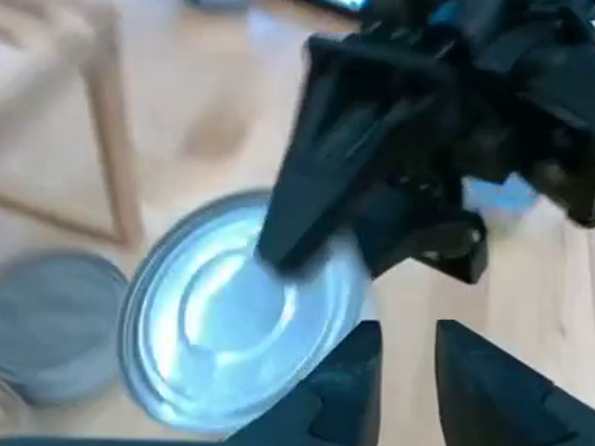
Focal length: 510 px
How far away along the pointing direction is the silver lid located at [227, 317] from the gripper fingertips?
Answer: About 0.050m
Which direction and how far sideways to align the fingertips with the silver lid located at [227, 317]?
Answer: 0.050m left
